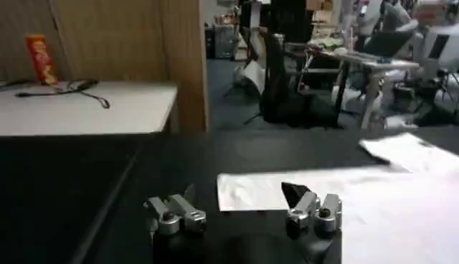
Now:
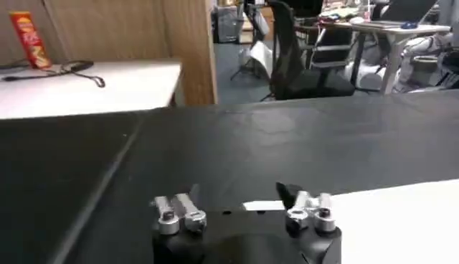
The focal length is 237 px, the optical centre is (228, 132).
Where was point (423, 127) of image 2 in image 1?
[364, 161]
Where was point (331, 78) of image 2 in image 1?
[314, 105]
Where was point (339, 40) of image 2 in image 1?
[329, 63]
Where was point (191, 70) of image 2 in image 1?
[185, 93]
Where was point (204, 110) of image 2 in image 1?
[194, 137]
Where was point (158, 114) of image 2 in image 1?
[155, 139]
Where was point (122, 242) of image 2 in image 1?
[127, 242]
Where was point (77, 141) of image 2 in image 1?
[88, 160]
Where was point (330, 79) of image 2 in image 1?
[313, 106]
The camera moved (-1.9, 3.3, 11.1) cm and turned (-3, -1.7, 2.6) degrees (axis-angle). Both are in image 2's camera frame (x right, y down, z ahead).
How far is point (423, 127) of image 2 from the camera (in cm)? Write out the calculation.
Match in image 1: (364, 161)
Lens distortion: small
Corrected for the turn = (364, 161) rotated by (3, 1.7, -2.6) degrees = (374, 142)
Disparity in x = 374 - 423 = -49 px
Pixels from centre = 374 - 228 = 146 px
Depth = (focal length * move right - pixels from centre * move ahead) / disparity = (237 * (-1.9) - 146 * 11.1) / (-49) = (-450.3 - 1620.6) / (-49) = -2070.9 / (-49) = 42.3 cm
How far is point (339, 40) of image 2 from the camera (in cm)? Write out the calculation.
Match in image 1: (329, 63)
Lens distortion: small
Corrected for the turn = (329, 63) rotated by (3, 1.7, -2.6) degrees = (336, 43)
Disparity in x = 336 - 339 = -3 px, too small to triangulate
Estimated depth ≈ 368.1 cm
